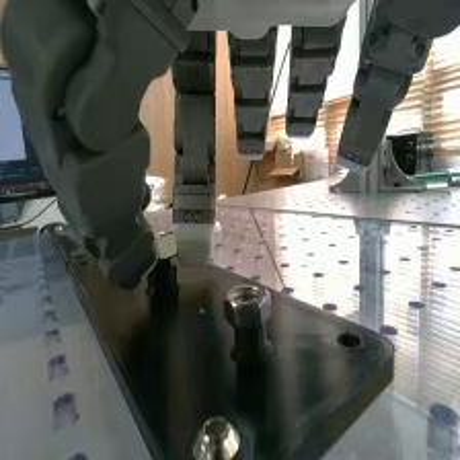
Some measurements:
Input: At what distance from the camera does the small grey knob located at (218, 440) appear (centimetres)?
Output: Roughly 5.7cm from the viewpoint.
Input: Which lies at a shorter distance from the camera: the large monitor located at (21, 173) or the larger nut located at (247, 304)?
Output: The larger nut, it seems.
Input: How far apart, point to point, are the larger nut located at (247, 304) and the large monitor located at (21, 173) (centimetres)?
Output: Straight line: 104.8cm.
Input: Determine the physical width of the larger nut located at (247, 304). Report lengths in centimetres.
Output: Just about 1.3cm.
